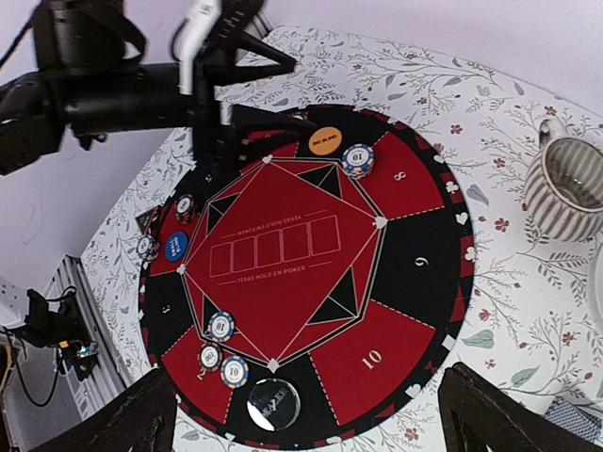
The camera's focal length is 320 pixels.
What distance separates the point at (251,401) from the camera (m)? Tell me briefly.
Estimated at 0.322 metres.
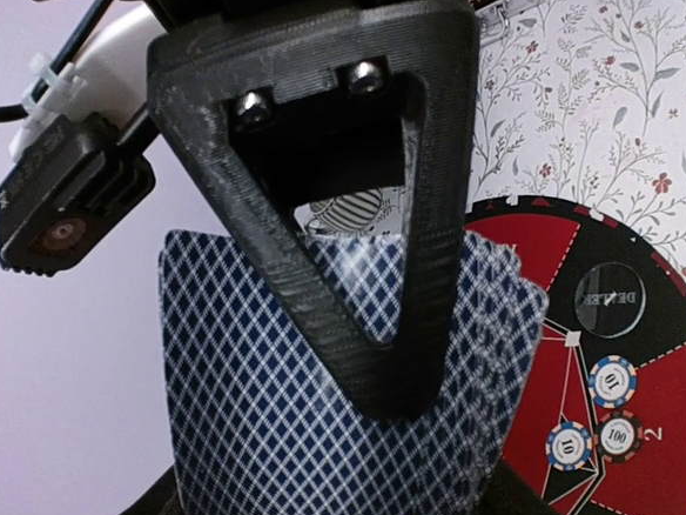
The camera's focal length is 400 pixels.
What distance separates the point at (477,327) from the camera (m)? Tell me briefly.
Estimated at 0.069 metres.
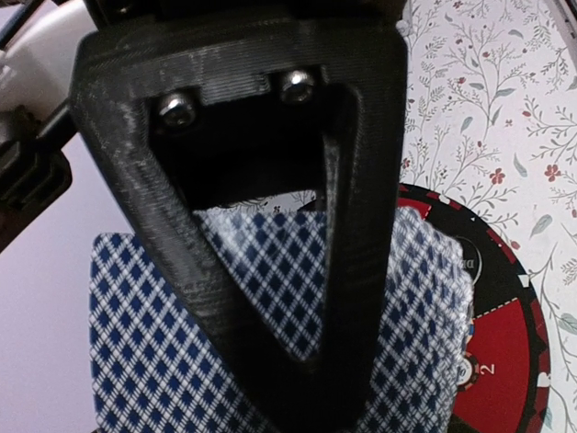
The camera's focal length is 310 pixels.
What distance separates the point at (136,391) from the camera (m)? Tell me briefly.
Estimated at 0.049 metres.
